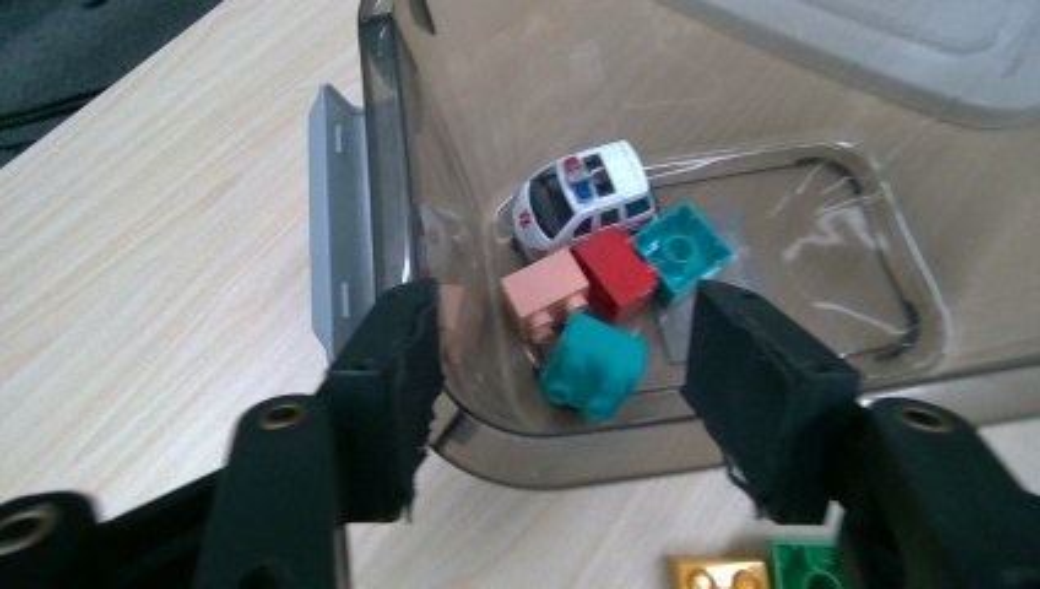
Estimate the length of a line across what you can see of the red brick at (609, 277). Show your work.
Real span ≈ 2.5 cm
Edge pixels: (589, 288), (644, 261)
Span in the image = √((644 − 589)² + (288 − 261)²) = 61 px
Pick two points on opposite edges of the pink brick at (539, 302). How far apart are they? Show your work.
Real span ≈ 3.2 cm
Edge pixels: (514, 315), (584, 280)
Span in the image = √((584 − 514)² + (315 − 280)²) = 78 px
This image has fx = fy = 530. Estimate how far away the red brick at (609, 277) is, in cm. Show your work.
Distance from the camera = focal length × real span / span in the image = 530 × 2.5 / 61 = 21.7 cm
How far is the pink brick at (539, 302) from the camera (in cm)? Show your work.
Distance from the camera = focal length × real span / span in the image = 530 × 3.2 / 78 = 21.7 cm
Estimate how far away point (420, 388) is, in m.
0.083
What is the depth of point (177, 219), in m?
0.283
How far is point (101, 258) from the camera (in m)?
0.278
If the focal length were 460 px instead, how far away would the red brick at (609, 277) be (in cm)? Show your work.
Distance from the camera = focal length × real span / span in the image = 460 × 2.5 / 61 = 18.9 cm
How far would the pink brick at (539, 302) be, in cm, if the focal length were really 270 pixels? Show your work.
Distance from the camera = focal length × real span / span in the image = 270 × 3.2 / 78 = 11.1 cm
